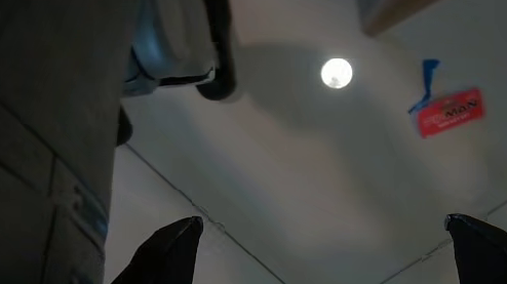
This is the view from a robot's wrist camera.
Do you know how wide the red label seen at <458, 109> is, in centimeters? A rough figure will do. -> 5 centimeters
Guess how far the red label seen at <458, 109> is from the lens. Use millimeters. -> 595 millimeters
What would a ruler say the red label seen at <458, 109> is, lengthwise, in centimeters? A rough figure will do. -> 9 centimeters
